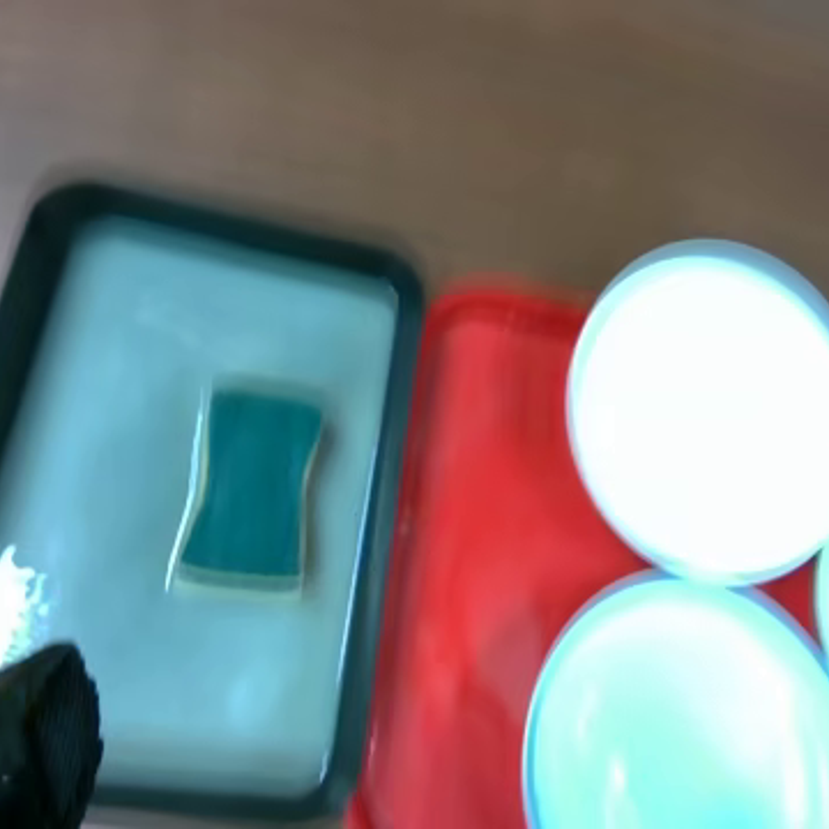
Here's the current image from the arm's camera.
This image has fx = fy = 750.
1. Along a one-metre shelf, which could you line up more of, end to end: the sponge at pixel (261,427) or the white plate at pixel (715,399)?
the sponge
2. Which half of the picture would contain the white plate at pixel (715,399), left or right, after a flip that keeps the top and bottom edges where they are?
left
